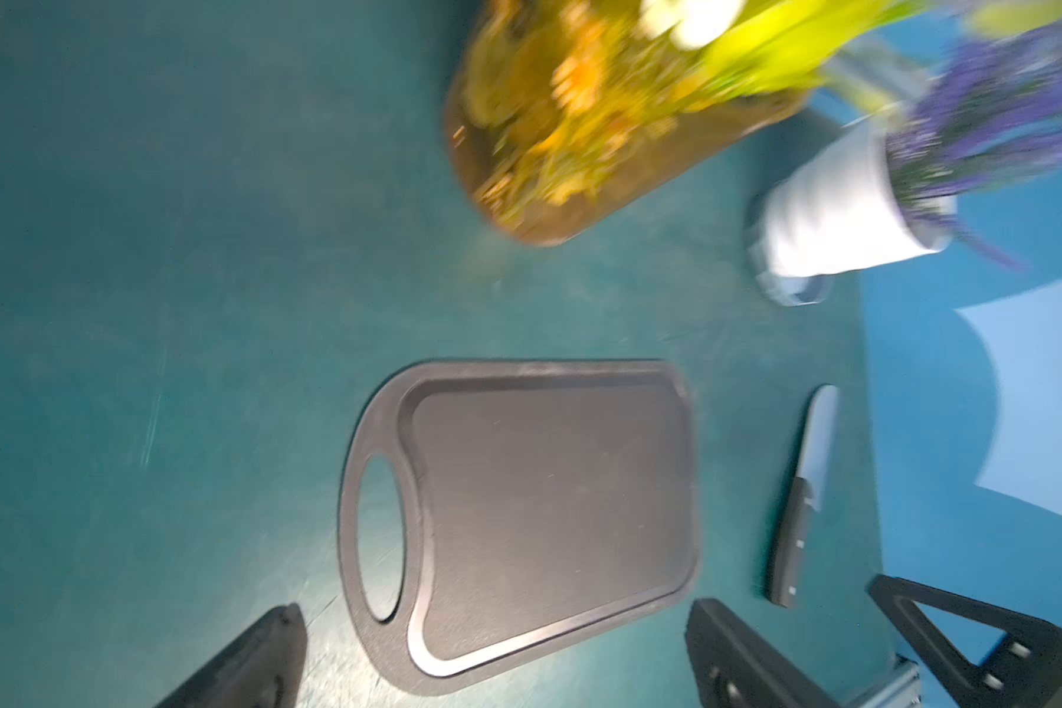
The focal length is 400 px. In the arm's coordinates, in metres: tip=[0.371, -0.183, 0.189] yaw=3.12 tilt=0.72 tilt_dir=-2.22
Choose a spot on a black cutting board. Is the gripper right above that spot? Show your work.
Black cutting board: pixel (542, 455)
Where the gripper would land: (374, 485)
Gap right in the image ≈ 0.123 m
Gap up in the image ≈ 0.012 m
Image right, in the arm's axes = (cos(yaw), sin(yaw)) = (cos(3.12), sin(3.12)) = (-1.000, 0.022)
Image up, in the arm's axes = (-sin(yaw), cos(yaw)) = (-0.022, -1.000)
Move = gap right · image right + gap up · image up = 0.123 · (-1.000, 0.022) + 0.012 · (-0.022, -1.000) = (-0.123, -0.009) m
New position = tip + move = (0.371, -0.183) + (-0.123, -0.009) = (0.248, -0.192) m
Distance to move = √((-0.123)² + (-0.009)²) = 0.123 m
Lined up (within 0.02 m)? 0.123 ≥ 0.02, so no
